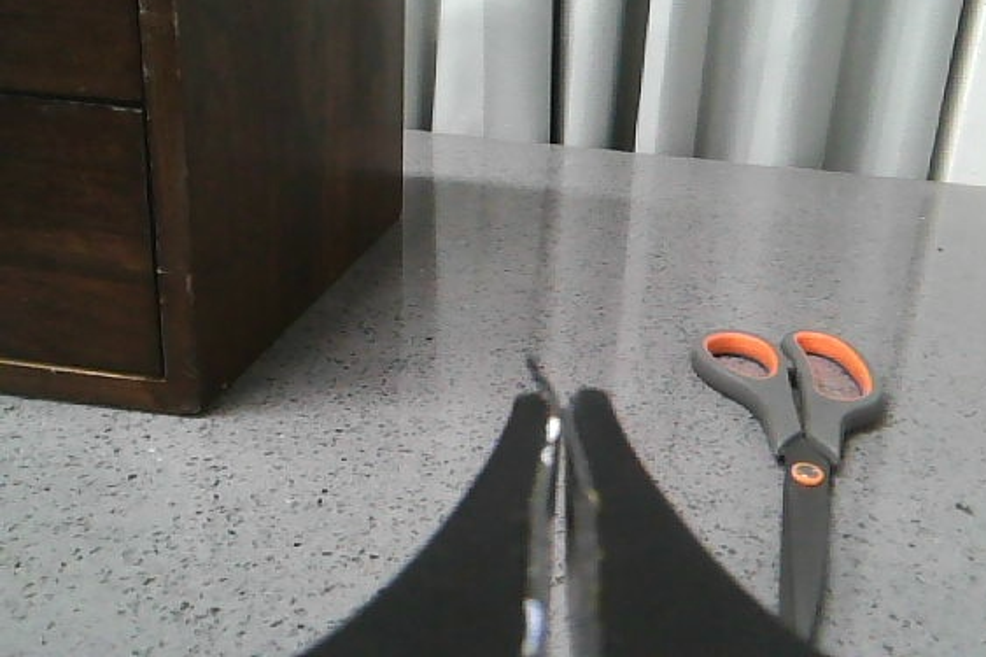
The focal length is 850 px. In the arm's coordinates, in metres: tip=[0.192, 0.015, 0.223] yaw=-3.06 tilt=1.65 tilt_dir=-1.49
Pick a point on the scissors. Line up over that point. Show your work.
Scissors: at (795, 423)
Where the gripper would land: below the picture
Error right in the picture ≈ 0.088 m
Error up in the picture ≈ 0.184 m
Picture right, in the arm's axes = (cos(yaw), sin(yaw)) = (cos(-3.06), sin(-3.06)) = (-0.997, -0.082)
Picture up, in the arm's axes = (-sin(yaw), cos(yaw)) = (0.082, -0.997)
Move = error right × picture right + error up × picture up = 0.088 × (-0.997, -0.082) + 0.184 × (0.082, -0.997) = (-0.073, -0.191) m
Goal = tip + move = (0.192, 0.015) + (-0.073, -0.191) = (0.119, -0.176) m
Length of the move = √((-0.073)² + (-0.191)²) = 0.204 m
Lined up to begin with (within 0.02 m)? 0.204 ≥ 0.02, so no
